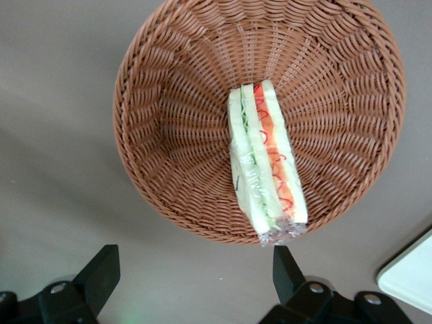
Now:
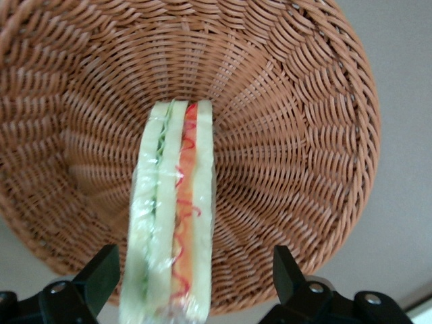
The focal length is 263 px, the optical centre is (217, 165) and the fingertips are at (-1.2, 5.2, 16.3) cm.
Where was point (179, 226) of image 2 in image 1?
[274, 168]
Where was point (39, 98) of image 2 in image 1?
[147, 107]
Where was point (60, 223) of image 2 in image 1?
[175, 193]
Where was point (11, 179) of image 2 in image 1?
[142, 167]
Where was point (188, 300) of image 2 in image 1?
[294, 211]
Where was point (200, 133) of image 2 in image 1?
[270, 104]
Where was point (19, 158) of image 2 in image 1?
[143, 152]
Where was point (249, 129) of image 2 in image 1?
[299, 93]
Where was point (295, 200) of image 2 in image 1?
[344, 139]
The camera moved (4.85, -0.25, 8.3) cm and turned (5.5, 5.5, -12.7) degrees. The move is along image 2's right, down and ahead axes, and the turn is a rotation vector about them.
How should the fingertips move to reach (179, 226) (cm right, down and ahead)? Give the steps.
Same point in image 1: (274, 168)
Lens distortion: small
Without the rotation = (274, 168) rotated by (-5.5, -5.5, 12.7) degrees = (244, 203)
Parallax in x = 244 − 179 = 65 px
Pixels from centre = 244 − 217 = 27 px
Depth = (focal length × move right − pixels from centre × move ahead) / parallax = (263 × 4.85 − 27 × 8.3) / 65 = (1275.55 − 224.1) / 65 = 1051.45 / 65 = 16.2 cm
Right of the camera = (x − centre x) × depth / focal length = (179 − 217) × 16.2 / 263 = -2.3 cm
Down from the camera = (y − centre y) × depth / focal length = (226 − 165) × 16.2 / 263 = 3.8 cm
From the fingertips = (right, down, depth) − fingertips = (-2.3, 3.8, 16.2) − (-1.2, 5.2, 16.3) = (-1.1, -1.4, -0.1) cm
Between the fingers? maybe
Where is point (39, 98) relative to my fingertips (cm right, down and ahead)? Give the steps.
Same point in image 1: (147, 107)
Lens distortion: small
Without the rotation = (147, 107) rotated by (-5.5, -5.5, 12.7) degrees = (133, 115)
Parallax in x = 133 − 39 = 94 px
Pixels from centre = 133 − 217 = -84 px
Depth = (focal length × move right − pixels from centre × move ahead) / parallax = (263 × 4.85 − (-84) × 8.3) / 94 = (1275.55 − (-697.2)) / 94 = 1972.75 / 94 = 21.0 cm
Right of the camera ≈ -14.4 cm
Down from the camera ≈ -5.5 cm
From the fingertips = (right, down, depth) − fingertips = (-14.4, -5.5, 21.0) − (-1.2, 5.2, 16.3) = (-13.2, -10.7, 4.7) cm
Between the fingers? no
